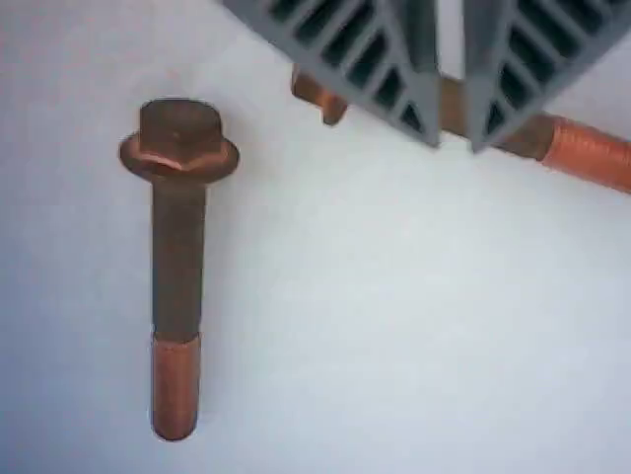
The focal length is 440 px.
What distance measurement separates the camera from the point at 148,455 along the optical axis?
0.164 metres

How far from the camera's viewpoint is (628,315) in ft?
0.562

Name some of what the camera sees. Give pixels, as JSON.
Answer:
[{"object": "loose bolt", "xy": [177, 267]}]

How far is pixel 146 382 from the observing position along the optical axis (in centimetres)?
17.6
